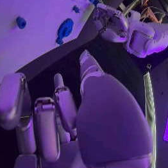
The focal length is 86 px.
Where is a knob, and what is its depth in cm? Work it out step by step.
Position in the image: (65, 30)
Opposite edges: (56, 42), (71, 20)
Size in pixels = √((71 - 56)² + (42 - 20)²) = 27 px
True size ≈ 7.7 cm
Depth = focal length × true size / size in pixels = 86 × 7.7 / 27 = 24.5 cm
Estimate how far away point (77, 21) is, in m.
0.286
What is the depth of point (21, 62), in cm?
18.6
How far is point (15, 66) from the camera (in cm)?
17.1
